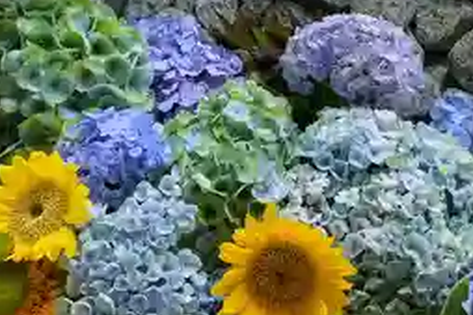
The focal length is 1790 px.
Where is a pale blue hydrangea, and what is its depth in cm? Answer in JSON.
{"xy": [391, 213], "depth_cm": 136.9}
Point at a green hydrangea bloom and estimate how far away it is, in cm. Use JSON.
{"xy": [38, 71], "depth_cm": 146.2}
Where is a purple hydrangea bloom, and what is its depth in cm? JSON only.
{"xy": [358, 64], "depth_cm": 149.8}
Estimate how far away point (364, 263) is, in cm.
136.4
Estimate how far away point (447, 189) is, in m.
1.395
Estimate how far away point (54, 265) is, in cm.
138.4
